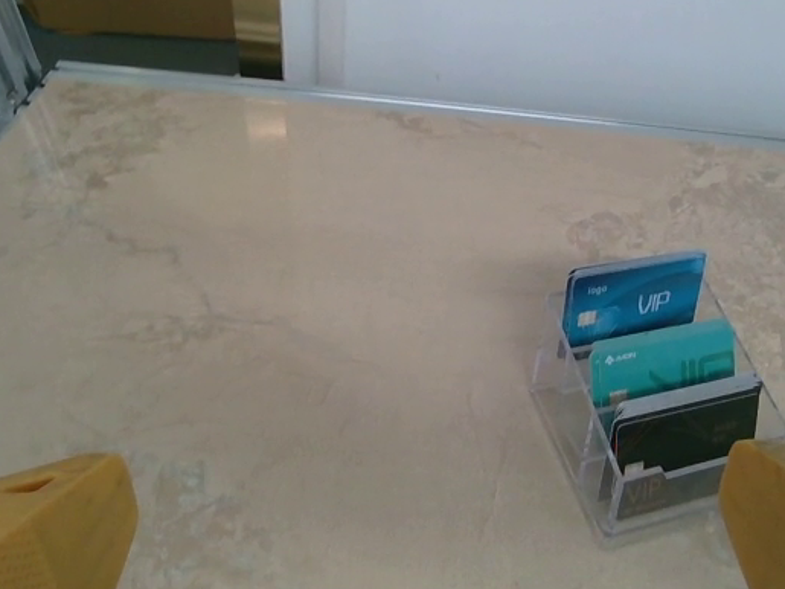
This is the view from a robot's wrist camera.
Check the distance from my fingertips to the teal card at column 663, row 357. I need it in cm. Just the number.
26.0
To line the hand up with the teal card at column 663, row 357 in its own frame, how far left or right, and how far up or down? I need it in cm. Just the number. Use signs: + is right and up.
[13.0, -11.5]
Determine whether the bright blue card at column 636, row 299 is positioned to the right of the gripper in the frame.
yes
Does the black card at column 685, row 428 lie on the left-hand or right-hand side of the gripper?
right
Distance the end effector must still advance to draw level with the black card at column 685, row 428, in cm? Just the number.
16.2
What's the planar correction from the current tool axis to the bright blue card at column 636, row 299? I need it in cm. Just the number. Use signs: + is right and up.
[12.1, -9.6]
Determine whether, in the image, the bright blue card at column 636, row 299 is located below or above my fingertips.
above
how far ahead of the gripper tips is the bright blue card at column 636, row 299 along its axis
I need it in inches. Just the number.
8.7
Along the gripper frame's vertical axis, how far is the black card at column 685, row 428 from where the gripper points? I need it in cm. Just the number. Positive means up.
-13.7
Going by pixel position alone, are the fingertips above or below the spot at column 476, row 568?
above
